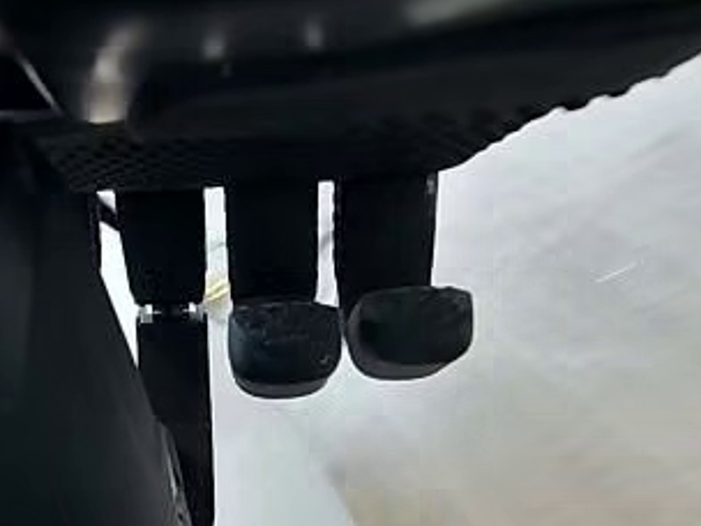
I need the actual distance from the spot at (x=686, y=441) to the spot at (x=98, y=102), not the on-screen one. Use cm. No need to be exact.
about 66cm
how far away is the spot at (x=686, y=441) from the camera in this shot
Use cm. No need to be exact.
about 62cm
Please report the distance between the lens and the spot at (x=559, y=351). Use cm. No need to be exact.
about 74cm
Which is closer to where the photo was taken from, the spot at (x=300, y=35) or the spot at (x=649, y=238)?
the spot at (x=300, y=35)
